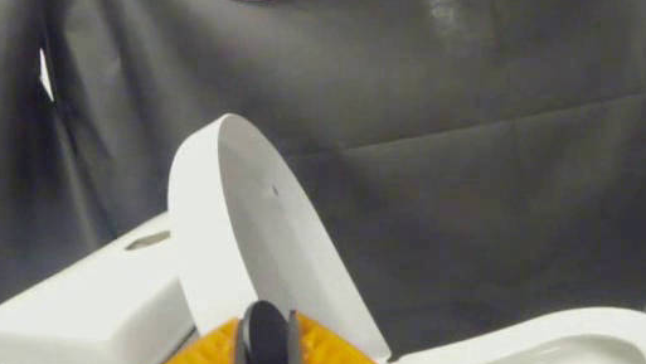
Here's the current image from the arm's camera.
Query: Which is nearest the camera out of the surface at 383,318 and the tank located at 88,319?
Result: The tank located at 88,319
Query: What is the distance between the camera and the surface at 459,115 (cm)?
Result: Roughly 71.8 cm
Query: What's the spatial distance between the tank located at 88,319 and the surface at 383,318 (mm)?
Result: Roughly 702 mm
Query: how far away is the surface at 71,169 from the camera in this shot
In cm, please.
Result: Roughly 54.7 cm
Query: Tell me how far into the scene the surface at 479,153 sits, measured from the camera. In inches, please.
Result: Roughly 28.6 in
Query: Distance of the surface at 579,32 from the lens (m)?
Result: Roughly 0.684 m
